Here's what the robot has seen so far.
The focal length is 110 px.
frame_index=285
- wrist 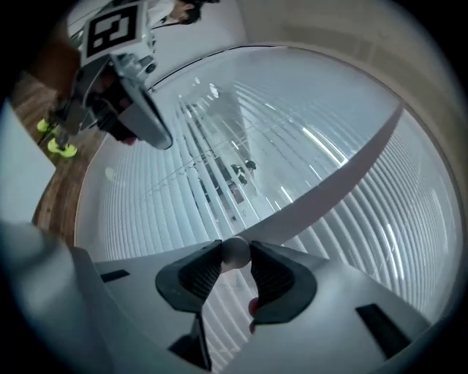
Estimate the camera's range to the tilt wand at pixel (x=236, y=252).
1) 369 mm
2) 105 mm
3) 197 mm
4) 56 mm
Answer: 2
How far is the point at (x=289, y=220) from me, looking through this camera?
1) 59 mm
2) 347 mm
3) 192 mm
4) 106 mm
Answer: 4
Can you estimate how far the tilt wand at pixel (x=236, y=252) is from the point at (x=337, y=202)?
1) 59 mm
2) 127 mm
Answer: 2
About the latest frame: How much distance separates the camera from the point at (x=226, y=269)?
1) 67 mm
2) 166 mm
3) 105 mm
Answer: 3
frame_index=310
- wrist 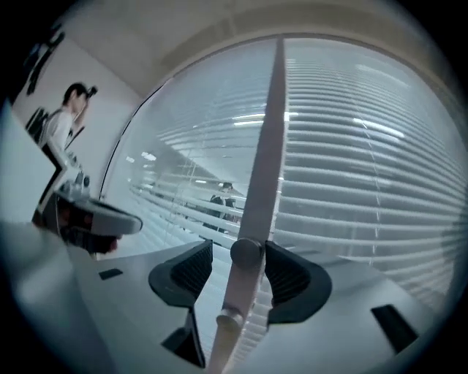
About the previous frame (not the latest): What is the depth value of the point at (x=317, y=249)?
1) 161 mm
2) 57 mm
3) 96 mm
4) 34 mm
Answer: 3
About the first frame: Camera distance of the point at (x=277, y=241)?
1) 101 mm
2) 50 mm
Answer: 1
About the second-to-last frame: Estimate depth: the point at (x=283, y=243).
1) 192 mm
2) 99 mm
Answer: 2
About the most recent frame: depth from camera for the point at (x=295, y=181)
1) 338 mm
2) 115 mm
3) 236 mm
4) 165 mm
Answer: 2
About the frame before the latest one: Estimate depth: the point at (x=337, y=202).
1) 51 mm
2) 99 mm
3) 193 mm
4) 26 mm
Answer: 2
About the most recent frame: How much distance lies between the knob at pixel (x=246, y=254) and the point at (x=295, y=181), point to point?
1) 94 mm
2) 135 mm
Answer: 1
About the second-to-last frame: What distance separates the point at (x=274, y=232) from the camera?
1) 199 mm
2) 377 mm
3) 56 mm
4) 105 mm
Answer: 4
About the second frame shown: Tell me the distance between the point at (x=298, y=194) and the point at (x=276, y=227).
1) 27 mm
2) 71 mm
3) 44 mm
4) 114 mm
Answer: 3
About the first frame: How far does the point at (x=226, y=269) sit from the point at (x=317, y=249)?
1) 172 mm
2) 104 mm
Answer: 2
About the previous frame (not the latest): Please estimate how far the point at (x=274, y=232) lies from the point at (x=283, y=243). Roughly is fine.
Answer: 14 mm
